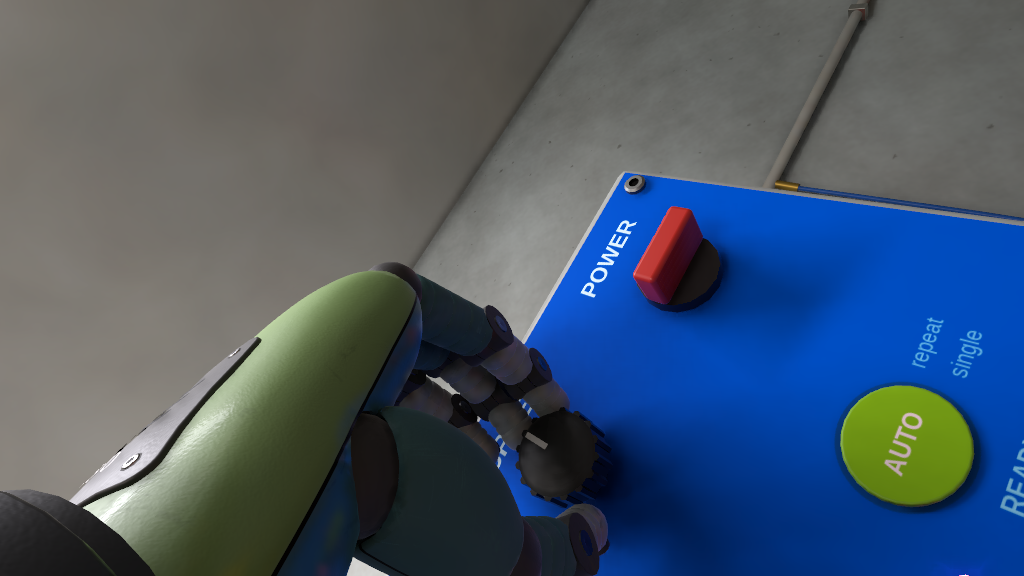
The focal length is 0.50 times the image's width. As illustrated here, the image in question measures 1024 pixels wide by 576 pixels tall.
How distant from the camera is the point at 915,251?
0.178 m

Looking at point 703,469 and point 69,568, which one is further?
point 703,469

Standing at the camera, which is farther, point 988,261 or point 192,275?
point 192,275

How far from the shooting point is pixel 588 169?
5.255 ft

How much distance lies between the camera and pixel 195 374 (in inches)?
54.81

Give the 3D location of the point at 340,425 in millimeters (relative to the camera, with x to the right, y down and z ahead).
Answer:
(-29, 23, 90)

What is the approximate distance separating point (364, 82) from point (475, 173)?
20.01 inches

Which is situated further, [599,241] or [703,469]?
[599,241]

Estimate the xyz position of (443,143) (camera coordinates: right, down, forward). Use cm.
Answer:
(-22.8, -48.0, 175.6)

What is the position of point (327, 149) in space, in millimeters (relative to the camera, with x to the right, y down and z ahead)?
(-518, -389, 1485)

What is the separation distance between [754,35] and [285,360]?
177.2 cm

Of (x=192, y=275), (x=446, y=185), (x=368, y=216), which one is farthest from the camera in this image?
(x=446, y=185)

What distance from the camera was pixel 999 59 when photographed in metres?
1.125

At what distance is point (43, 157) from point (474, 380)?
1.322 metres

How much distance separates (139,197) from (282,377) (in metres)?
1.396

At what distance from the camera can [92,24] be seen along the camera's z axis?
107.5 cm

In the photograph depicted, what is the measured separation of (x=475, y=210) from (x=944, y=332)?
1.665m

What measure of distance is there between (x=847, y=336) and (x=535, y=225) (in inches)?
56.64

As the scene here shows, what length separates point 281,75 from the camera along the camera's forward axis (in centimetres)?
135.0

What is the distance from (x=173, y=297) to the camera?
4.292 feet

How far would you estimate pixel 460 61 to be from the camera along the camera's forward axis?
5.640 feet

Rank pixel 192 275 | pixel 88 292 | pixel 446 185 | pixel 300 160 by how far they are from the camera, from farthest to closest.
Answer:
1. pixel 446 185
2. pixel 300 160
3. pixel 192 275
4. pixel 88 292

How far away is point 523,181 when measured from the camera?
1731mm
